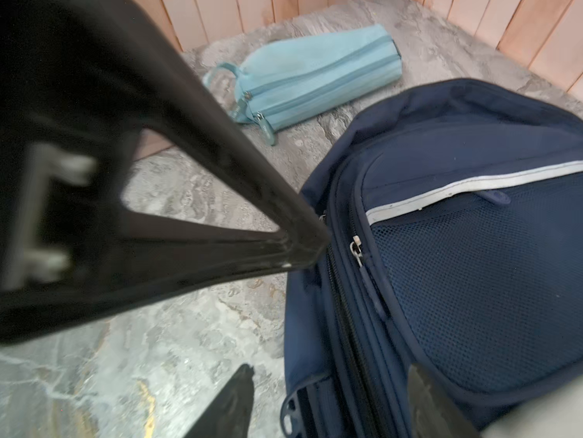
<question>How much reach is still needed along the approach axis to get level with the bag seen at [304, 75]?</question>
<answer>Around 30.2 centimeters.</answer>
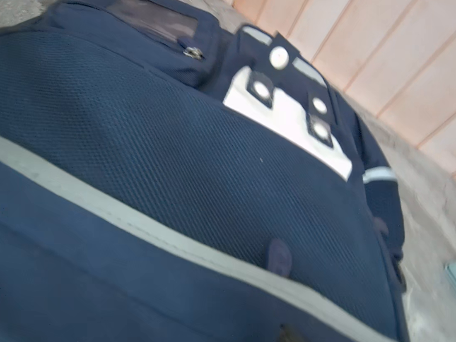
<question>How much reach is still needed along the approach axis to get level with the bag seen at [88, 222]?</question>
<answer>Around 1.8 centimeters.</answer>
